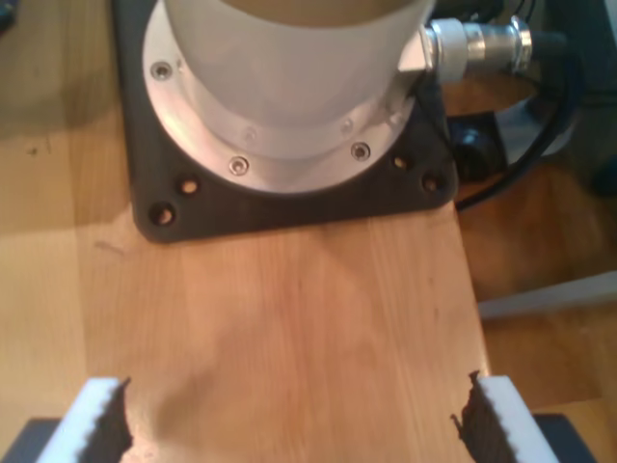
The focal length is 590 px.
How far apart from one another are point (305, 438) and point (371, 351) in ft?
0.15

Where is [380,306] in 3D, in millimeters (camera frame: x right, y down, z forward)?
(32, 31, 263)

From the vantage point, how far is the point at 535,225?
3.569 ft

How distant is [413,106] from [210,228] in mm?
101

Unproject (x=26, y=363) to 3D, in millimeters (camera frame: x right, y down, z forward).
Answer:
(-116, 52, 243)

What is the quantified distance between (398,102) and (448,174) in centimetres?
6.2

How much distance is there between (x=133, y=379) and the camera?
246 millimetres

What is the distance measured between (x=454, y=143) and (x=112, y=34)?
0.550 ft

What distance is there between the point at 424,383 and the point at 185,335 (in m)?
0.11

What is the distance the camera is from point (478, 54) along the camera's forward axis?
24.0 cm

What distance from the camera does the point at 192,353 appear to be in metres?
0.25

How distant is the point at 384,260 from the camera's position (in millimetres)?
267

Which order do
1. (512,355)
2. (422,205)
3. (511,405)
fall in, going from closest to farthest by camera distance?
(511,405) < (422,205) < (512,355)

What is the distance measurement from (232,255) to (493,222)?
0.90m

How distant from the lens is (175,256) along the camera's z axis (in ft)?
0.84

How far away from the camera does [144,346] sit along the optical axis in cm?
24.9

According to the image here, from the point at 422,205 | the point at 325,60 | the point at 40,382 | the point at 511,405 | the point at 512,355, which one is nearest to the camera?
the point at 511,405

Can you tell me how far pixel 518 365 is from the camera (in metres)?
1.04

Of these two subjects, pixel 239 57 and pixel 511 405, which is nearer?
pixel 511 405

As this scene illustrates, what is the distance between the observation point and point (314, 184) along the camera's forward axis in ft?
0.81

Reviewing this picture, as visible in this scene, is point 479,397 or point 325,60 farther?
point 325,60

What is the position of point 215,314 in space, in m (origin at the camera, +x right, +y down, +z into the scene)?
(-0.041, 0.034, 0.254)
